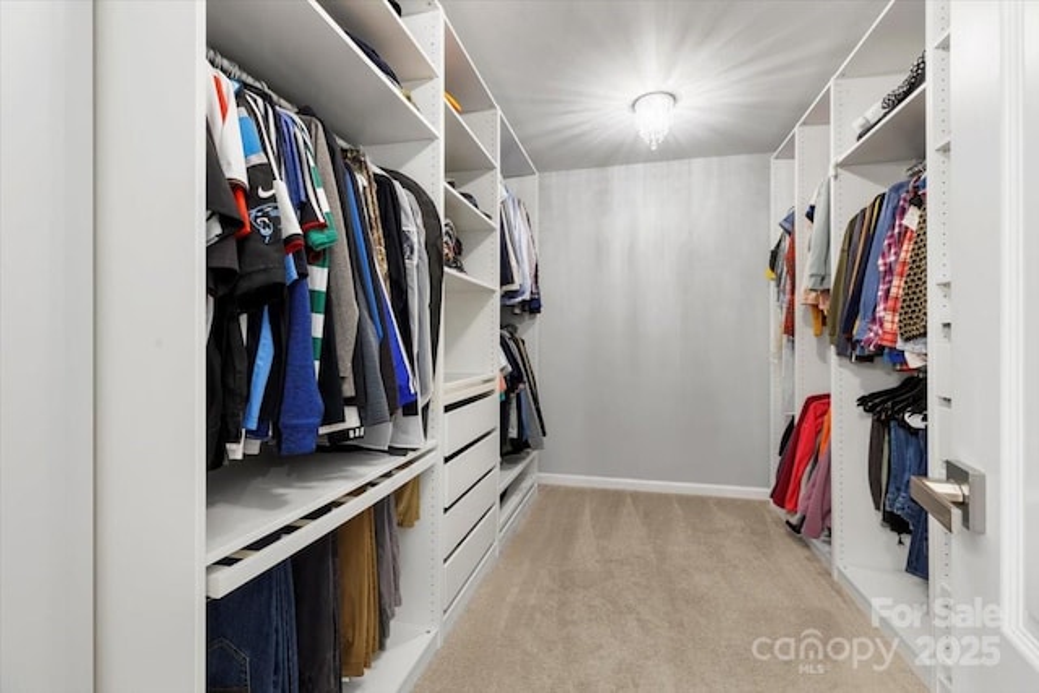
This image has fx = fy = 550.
**Quick sanity check: the closet rod at x=245, y=77 more than 8 ft out from the camera?
A) Yes B) No**
B

**Can you tell how far the baseboard trim is from the camera?
A) 22 ft B) 13 ft**
B

**does the white wooden shelf at x=291, y=505 sit closer to the lens than the point at x=763, y=158 does
A) Yes B) No**
A

**Say which is more distant from the camera: the point at x=168, y=93 or the point at x=1002, y=536.
A) the point at x=168, y=93 B) the point at x=1002, y=536**
A

**distance camera the point at x=218, y=122
A) 4 ft B) 7 ft**
A

**Please estimate how far the closet rod at x=245, y=77 lies from the baseboard trim at x=653, y=486.
A) 11 ft B) 81 ft C) 22 ft D) 42 ft**
A

**What is the Euclidean distance between the white wooden shelf at x=291, y=505 and the point at x=763, y=158?
A) 12 ft B) 20 ft C) 8 ft D) 5 ft**
A

